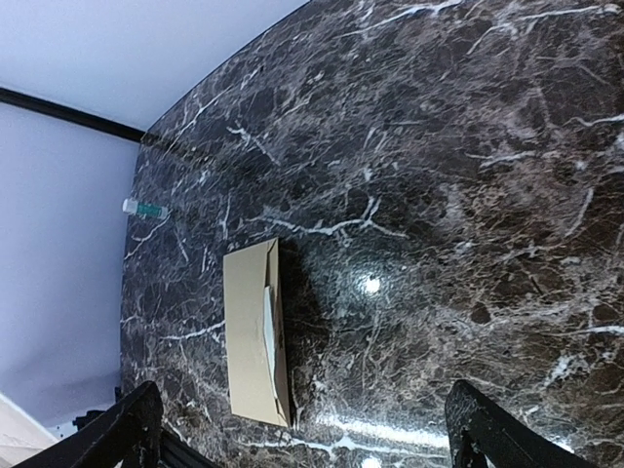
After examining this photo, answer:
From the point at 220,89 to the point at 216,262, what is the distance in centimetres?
32.5

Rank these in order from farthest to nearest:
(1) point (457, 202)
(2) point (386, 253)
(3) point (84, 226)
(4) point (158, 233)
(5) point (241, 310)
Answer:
(3) point (84, 226), (4) point (158, 233), (5) point (241, 310), (2) point (386, 253), (1) point (457, 202)

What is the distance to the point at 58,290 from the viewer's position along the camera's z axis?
0.669 meters

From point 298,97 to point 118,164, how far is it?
0.678 metres

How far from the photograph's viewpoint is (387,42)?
327mm

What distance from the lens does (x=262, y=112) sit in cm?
45.9

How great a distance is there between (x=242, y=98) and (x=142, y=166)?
0.425 m

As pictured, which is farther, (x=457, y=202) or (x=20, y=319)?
(x=20, y=319)

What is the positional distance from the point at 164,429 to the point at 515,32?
786 mm

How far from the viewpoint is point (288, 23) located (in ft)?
1.524

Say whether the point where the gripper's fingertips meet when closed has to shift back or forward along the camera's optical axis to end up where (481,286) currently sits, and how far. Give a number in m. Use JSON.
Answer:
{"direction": "forward", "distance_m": 0.138}

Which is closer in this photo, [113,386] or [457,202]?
[457,202]

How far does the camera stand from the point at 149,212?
1.940 ft

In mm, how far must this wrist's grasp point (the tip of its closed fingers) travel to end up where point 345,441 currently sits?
245

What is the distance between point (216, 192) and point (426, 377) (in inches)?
15.54

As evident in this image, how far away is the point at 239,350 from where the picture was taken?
1.323 ft

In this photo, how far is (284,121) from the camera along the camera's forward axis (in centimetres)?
42.2

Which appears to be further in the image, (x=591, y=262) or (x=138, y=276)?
(x=138, y=276)

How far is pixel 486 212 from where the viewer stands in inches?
9.35

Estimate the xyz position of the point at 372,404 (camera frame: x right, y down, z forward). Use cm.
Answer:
(6.3, 15.4, 27.4)

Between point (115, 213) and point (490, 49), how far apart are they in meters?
0.908

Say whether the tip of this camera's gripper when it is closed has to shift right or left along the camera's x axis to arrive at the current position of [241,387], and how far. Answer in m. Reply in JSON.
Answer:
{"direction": "left", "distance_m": 0.079}

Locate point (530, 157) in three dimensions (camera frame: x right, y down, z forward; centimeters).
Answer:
(17.9, -6.1, 21.6)

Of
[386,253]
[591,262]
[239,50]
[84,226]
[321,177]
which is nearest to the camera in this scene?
[591,262]

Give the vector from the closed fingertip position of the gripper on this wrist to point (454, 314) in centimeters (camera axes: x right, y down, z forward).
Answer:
(12.0, 1.1, 14.9)

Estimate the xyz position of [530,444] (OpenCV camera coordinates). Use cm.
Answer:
(5.2, 4.8, 5.3)

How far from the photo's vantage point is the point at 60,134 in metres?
0.719
